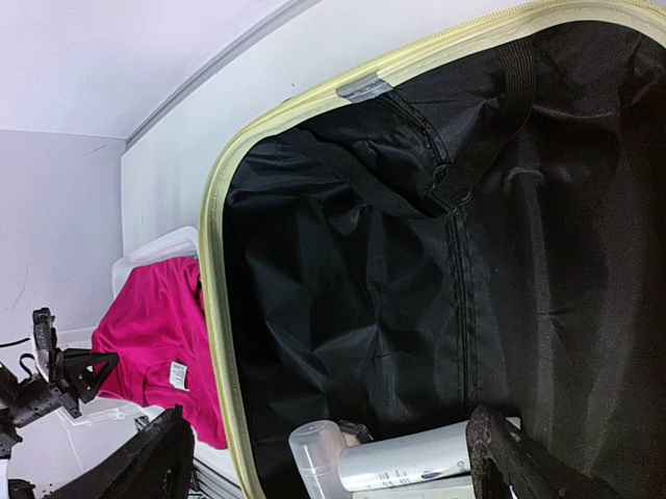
1. what is distance of the point at (237,201) to the camera
Use centimetres.
The point at (237,201) lies at roughly 32.8 centimeters from the camera.
2. How far is the point at (124,378) away from the point at (144,305) (centimetres)?
In the real scene, the point at (124,378) and the point at (144,305) are separated by 11.1 centimeters, point to point.
3. In three-dimensional space, how far apart are the point at (237,201) and the point at (605,208) (centimetres)?
The distance from the point at (237,201) to the point at (605,208) is 30.3 centimeters.
4. Taking depth into account, what's the distance between the point at (52,233) and the point at (325,349) (centimetres)?
The 3D distance between the point at (52,233) and the point at (325,349) comes to 73.4 centimeters.
5. At what distance from the camera does the point at (605,208) appear (centimetres)?
The point at (605,208) is at a depth of 18.7 centimeters.
6. depth of the point at (325,349) relative to the point at (530,262), how much more
Use centimetres.
Subtracting the depth of the point at (530,262) from that of the point at (325,349) gives 11.3 centimeters.
7. which is nearer, the point at (52,233) or the point at (124,378)
For the point at (52,233) versus the point at (124,378), closer to the camera is the point at (124,378).
8. Tell me how far into the scene the point at (144,305) sits, measured from the camera. Use centimetres.
Measured from the camera, the point at (144,305) is 43.8 centimeters away.
